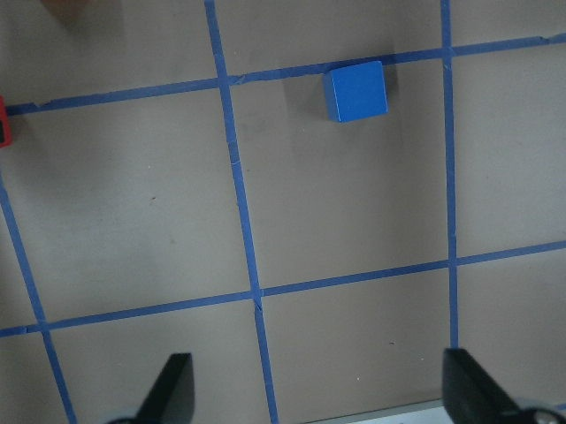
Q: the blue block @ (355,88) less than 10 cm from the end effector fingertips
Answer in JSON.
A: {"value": false}
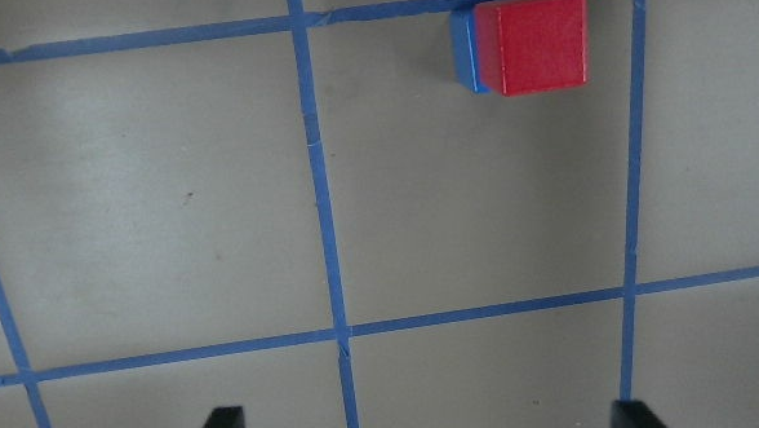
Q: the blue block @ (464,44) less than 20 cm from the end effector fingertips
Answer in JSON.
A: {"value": false}
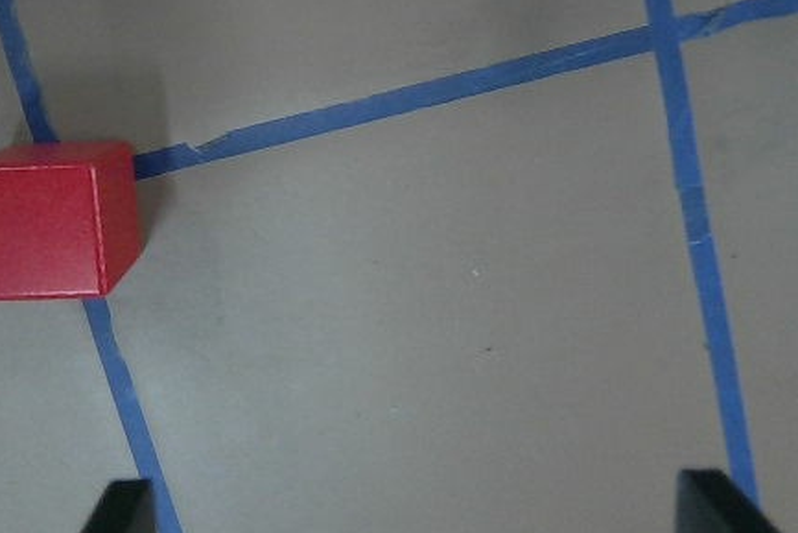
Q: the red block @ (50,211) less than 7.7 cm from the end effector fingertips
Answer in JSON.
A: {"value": false}
